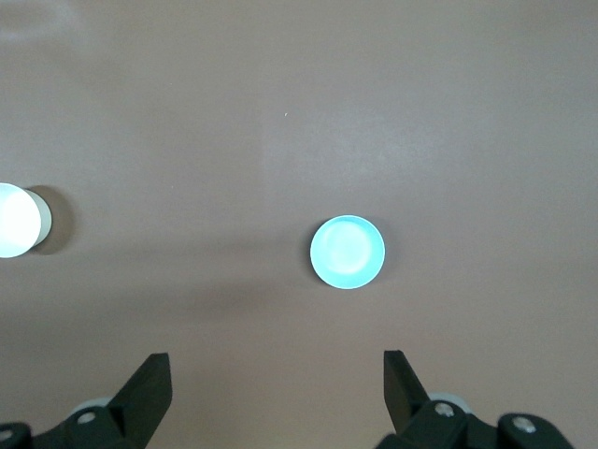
**Range to the blue bowl at pixel (347,252)?**
That's 611 mm.

**Range to the white bowl at pixel (14,219)?**
That's 580 mm.

**For my lab report, what is the width of the blue bowl at pixel (347,252)?**
Maybe 124 mm.

**I'm wondering how far the white bowl at pixel (14,219) is from the blue bowl at pixel (347,252).**
Estimated: 545 mm.

